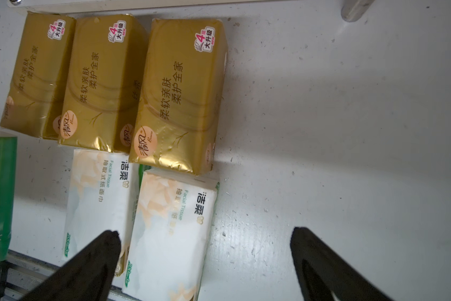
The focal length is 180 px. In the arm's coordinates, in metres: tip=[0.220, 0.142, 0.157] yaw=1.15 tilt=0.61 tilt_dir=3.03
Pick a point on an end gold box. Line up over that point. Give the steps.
End gold box: pixel (175, 130)
Where the gripper would land: (225, 193)
Gap right in the picture ≈ -0.046 m
Gap up in the picture ≈ 0.069 m
Picture right, in the arm's axes = (cos(yaw), sin(yaw)) = (cos(1.15), sin(1.15)) = (0.408, 0.913)
Picture up, in the arm's axes = (-sin(yaw), cos(yaw)) = (-0.913, 0.408)
Move = gap right * picture right + gap up * picture up = -0.046 * (0.408, 0.913) + 0.069 * (-0.913, 0.408) = (-0.082, -0.014) m
Goal = tip + move = (0.220, 0.142) + (-0.082, -0.014) = (0.138, 0.128) m
Distance to move = sqrt((-0.082)^2 + (-0.014)^2) = 0.083 m
Lined up already (within 0.02 m)? 0.083 >= 0.02, so no
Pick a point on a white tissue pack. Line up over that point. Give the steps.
White tissue pack: pixel (176, 197)
Where the gripper would land: (225, 193)
Gap right in the picture ≈ -0.050 m
Gap up in the picture ≈ 0.003 m
Picture right, in the arm's axes = (cos(yaw), sin(yaw)) = (cos(1.15), sin(1.15)) = (0.408, 0.913)
Picture up, in the arm's axes = (-sin(yaw), cos(yaw)) = (-0.913, 0.408)
Move = gap right * picture right + gap up * picture up = -0.050 * (0.408, 0.913) + 0.003 * (-0.913, 0.408) = (-0.023, -0.044) m
Goal = tip + move = (0.220, 0.142) + (-0.023, -0.044) = (0.197, 0.098) m
Distance to move = sqrt((-0.023)^2 + (-0.044)^2) = 0.050 m
Lined up already (within 0.02 m)? 0.050 >= 0.02, so no
